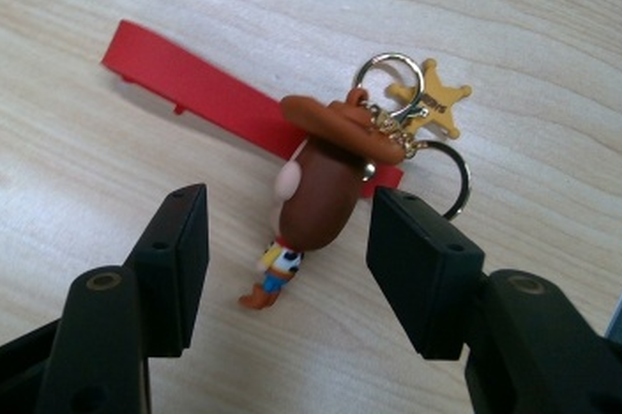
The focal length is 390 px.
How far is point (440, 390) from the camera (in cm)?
14.4
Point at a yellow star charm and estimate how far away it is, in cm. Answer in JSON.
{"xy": [440, 96], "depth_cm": 13.9}
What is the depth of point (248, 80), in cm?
13.8
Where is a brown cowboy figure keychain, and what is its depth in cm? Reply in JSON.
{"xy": [361, 135], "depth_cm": 8.5}
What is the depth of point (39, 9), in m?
0.133
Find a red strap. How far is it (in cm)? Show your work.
Position in the image: (152, 64)
Endpoints: (194, 112), (218, 69)
Size in pixels = sqrt((218 - 194)**2 + (112 - 69)**2) = 49 px
Real size ~ 1.6 cm
Distance = focal length * real size / size in pixels = 390 * 1.6 / 49 = 12.7 cm
